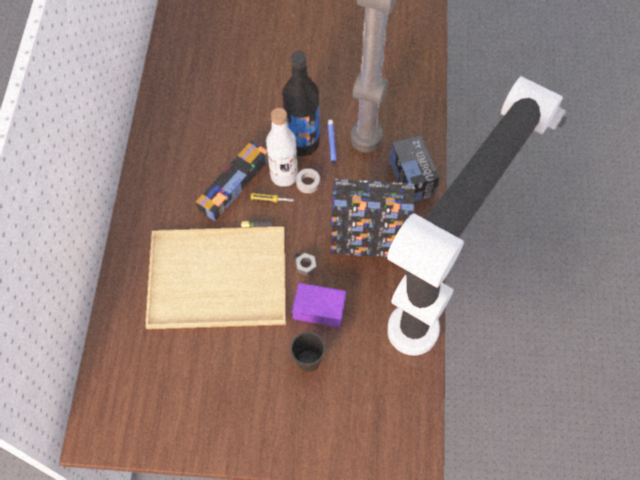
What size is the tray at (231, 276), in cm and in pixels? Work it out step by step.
Real size ≈ 28.2 cm
Opposite edges: (149, 279), (284, 275)
Size in pixels = sqrt((284 - 149)^2 + (279 - 275)^2) = 135 px
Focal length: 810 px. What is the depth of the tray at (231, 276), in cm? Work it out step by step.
Distance = focal length * real size / size in pixels = 810 * 28.2 / 135 = 169.2 cm
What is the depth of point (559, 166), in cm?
255.5
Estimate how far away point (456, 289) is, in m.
2.372
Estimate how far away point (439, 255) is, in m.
1.147
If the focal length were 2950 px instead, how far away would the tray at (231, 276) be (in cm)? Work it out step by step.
Distance = focal length * real size / size in pixels = 2950 * 28.2 / 135 = 616.2 cm
